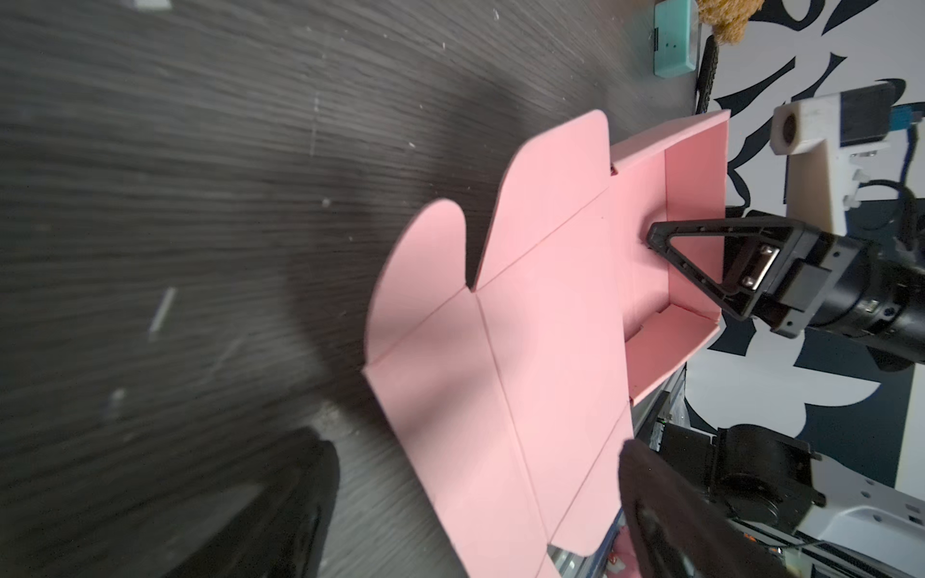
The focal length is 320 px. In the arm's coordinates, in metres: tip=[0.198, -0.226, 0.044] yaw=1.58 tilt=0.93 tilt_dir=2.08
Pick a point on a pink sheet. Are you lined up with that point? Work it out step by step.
Pink sheet: at (508, 370)
Where the gripper would land if lowered straight down: (438, 444)
Offset right in the image ≈ 0.032 m
Offset up in the image ≈ 0.015 m
Image right, in the arm's axes = (cos(yaw), sin(yaw)) = (cos(1.58), sin(1.58)) = (-0.009, 1.000)
Image up, in the arm's axes = (-sin(yaw), cos(yaw)) = (-1.000, -0.009)
Move = offset right * image right + offset up * image up = 0.032 * (-0.009, 1.000) + 0.015 * (-1.000, -0.009) = (-0.015, 0.032) m
Target = tip + move = (0.198, -0.226) + (-0.015, 0.032) = (0.183, -0.194) m
Distance to move = sqrt((-0.015)^2 + 0.032^2) = 0.035 m
Lined up (within 0.02 m)? 0.035 >= 0.02, so no
